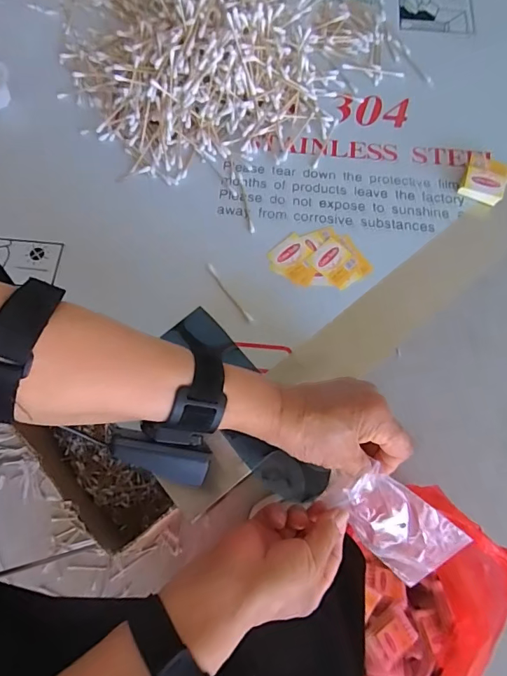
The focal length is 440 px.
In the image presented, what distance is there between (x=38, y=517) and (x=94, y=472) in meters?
0.133

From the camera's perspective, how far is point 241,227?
45.1 cm

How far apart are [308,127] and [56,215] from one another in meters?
0.284

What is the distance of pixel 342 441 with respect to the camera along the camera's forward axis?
0.312 meters

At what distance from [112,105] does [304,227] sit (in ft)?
0.853

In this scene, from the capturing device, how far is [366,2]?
555 mm

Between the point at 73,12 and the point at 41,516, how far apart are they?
2.498ft

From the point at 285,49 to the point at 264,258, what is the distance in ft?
0.785

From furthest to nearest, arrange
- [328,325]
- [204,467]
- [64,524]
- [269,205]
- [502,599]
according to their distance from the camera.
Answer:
1. [64,524]
2. [502,599]
3. [269,205]
4. [328,325]
5. [204,467]

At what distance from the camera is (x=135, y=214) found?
17.95 inches

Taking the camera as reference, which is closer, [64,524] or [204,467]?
[204,467]

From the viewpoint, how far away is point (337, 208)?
0.459m

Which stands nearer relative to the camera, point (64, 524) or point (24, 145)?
point (24, 145)

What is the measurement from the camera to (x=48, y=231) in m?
0.445

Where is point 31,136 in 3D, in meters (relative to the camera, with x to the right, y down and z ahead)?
(-0.246, -0.223, 0.488)

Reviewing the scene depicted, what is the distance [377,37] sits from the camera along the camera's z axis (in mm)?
533

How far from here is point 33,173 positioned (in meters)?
0.477

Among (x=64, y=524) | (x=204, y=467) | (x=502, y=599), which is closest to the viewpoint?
(x=204, y=467)

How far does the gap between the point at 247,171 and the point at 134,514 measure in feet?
1.897

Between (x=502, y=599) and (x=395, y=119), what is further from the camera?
(x=502, y=599)

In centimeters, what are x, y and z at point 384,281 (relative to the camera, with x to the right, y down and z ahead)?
(12.8, -5.5, 43.0)

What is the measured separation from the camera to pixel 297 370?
1.315 ft

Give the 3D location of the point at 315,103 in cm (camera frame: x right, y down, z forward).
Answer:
(6.8, -25.8, 48.3)
